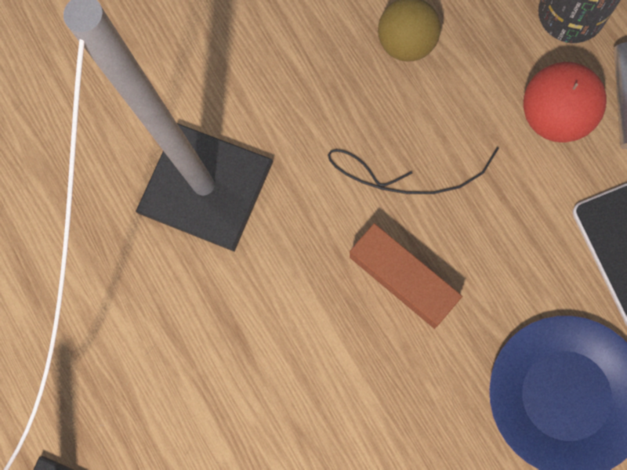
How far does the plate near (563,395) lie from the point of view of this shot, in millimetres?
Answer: 811 millimetres.
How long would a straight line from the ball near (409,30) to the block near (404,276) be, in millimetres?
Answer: 253 millimetres.
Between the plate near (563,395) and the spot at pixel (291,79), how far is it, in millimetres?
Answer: 439 millimetres.
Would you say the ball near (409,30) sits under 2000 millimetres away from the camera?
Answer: Yes.
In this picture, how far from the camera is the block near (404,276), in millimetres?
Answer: 806 millimetres.
